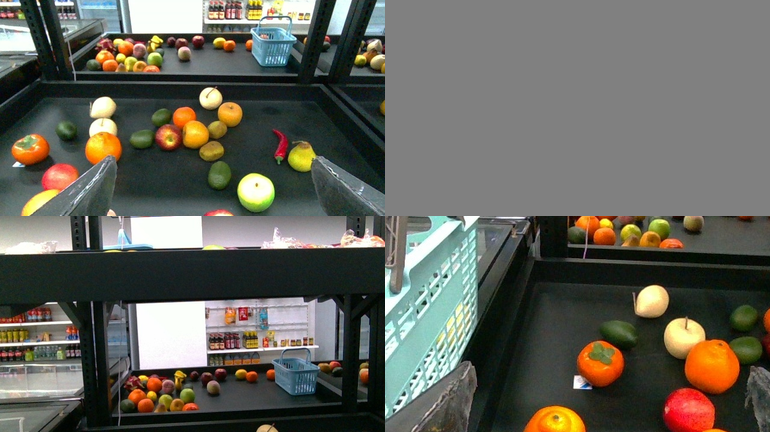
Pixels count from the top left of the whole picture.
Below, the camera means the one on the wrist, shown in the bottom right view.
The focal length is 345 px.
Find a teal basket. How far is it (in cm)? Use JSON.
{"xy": [392, 310], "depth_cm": 23.7}
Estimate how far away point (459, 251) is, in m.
0.393
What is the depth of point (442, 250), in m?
0.333
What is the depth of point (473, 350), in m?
0.506
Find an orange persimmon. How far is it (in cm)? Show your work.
Position in the image: (600, 363)
Edge pixels: (584, 347), (616, 379)
Size in pixels = √((616 - 584)² + (379 - 347)²) = 45 px
Physical size ≈ 8.4 cm
Distance = focal length · physical size / size in pixels = 345 · 8.4 / 45 = 64.4 cm
